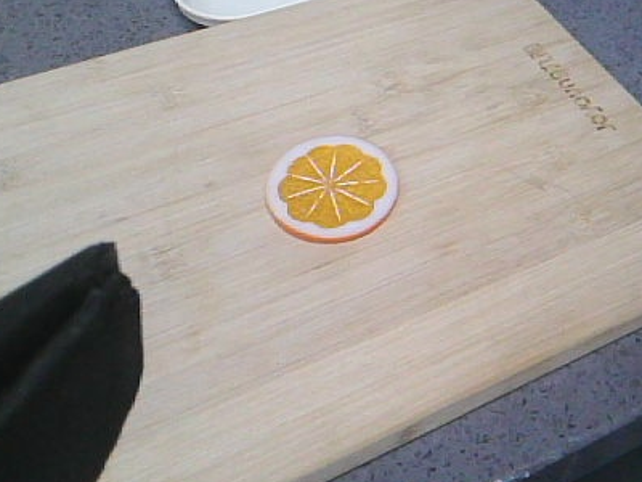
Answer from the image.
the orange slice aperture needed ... 5.6 cm.
